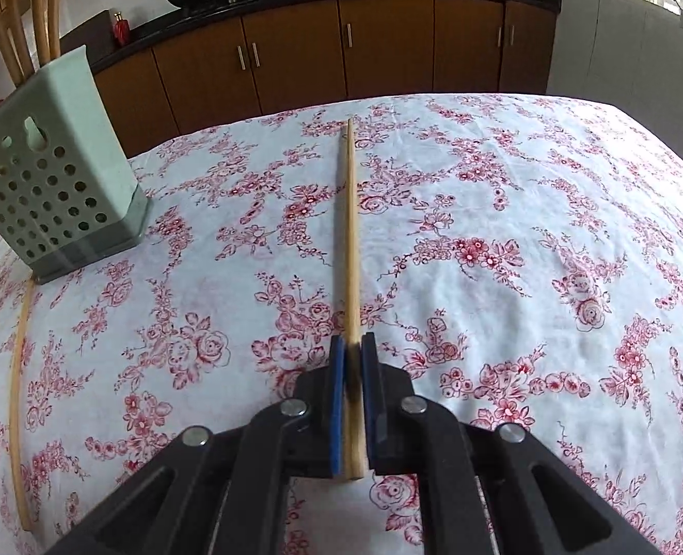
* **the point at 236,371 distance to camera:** 5in
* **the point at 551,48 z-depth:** 43in
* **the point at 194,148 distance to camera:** 11in
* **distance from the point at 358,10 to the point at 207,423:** 55in
